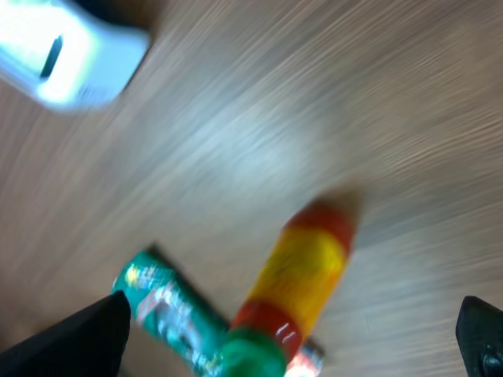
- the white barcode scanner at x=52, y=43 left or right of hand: left
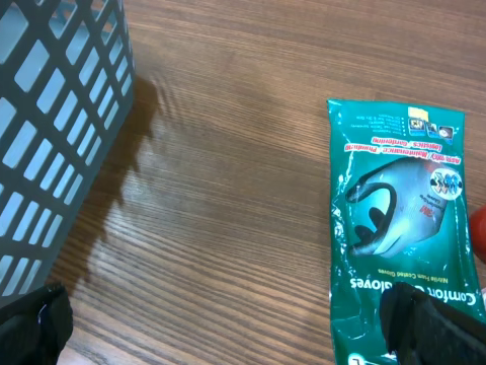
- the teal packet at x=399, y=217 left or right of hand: right
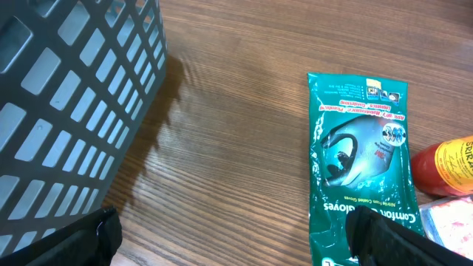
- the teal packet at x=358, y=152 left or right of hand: right
